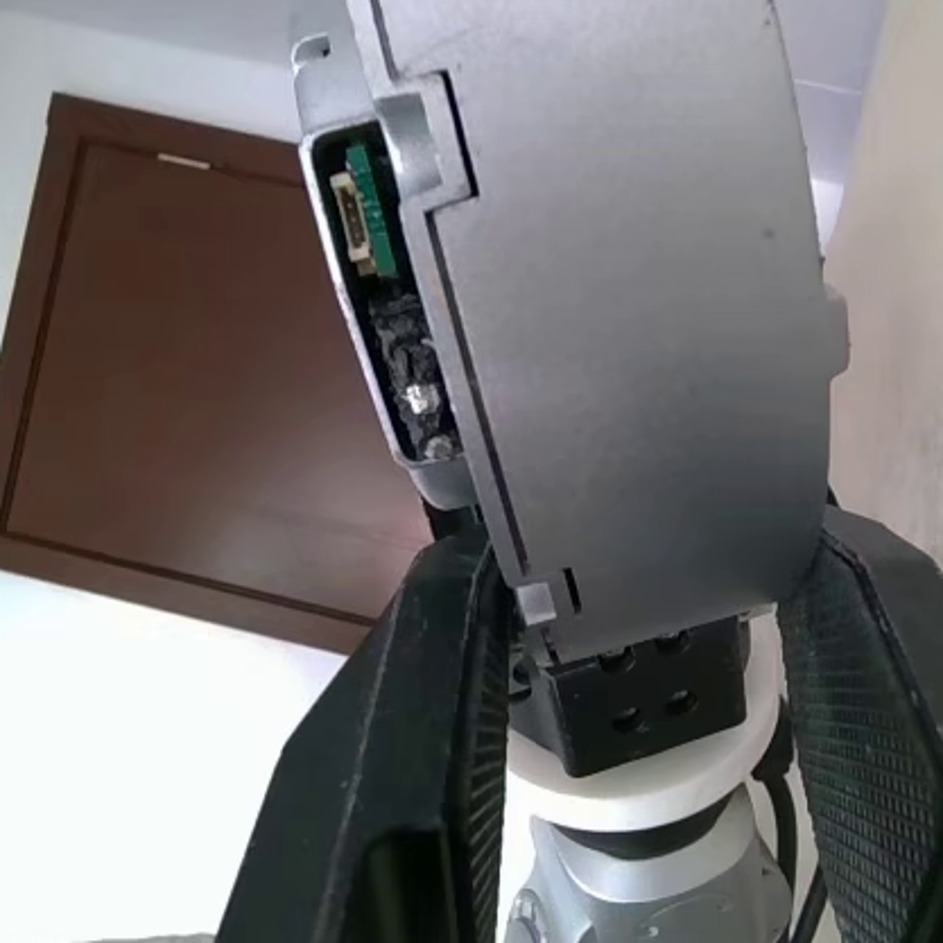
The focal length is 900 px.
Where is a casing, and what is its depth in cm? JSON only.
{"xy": [618, 256], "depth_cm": 7.1}
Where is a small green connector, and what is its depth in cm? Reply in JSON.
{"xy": [358, 197], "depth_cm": 9.0}
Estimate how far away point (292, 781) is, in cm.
6.3
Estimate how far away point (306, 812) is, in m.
0.061
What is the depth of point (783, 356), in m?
0.075
